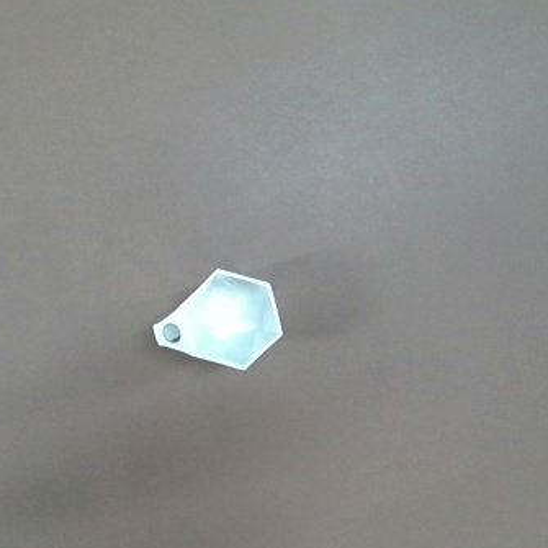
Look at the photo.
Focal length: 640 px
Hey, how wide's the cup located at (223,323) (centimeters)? ~10.3 centimetres
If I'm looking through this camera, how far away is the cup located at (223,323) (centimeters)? ~61.5 centimetres
